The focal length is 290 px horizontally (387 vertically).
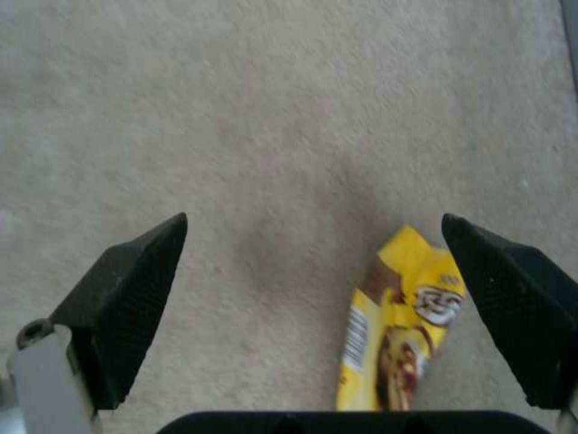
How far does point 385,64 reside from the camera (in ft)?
0.810

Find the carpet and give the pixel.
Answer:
(241, 121)

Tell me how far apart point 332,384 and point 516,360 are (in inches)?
5.39

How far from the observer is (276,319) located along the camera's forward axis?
8.00 inches

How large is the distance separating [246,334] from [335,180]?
4.18 inches

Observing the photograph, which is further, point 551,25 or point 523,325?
point 551,25

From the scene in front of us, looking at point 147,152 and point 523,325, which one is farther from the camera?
point 147,152

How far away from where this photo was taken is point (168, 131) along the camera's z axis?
21.0 cm

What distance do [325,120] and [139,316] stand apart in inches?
7.06

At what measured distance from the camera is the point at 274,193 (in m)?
0.216

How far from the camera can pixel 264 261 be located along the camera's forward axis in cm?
20.7

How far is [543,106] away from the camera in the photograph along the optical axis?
10.52 inches

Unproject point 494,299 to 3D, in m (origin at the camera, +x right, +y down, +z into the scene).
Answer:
(0.066, 0.020, 0.092)

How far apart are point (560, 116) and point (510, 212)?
0.095 meters

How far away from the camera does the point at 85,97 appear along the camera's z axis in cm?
20.4

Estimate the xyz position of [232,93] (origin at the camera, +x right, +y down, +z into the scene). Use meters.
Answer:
(-0.042, -0.070, 0.221)

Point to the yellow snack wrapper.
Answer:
(394,326)

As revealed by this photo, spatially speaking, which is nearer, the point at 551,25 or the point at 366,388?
the point at 366,388

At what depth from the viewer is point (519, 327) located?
0.083 metres
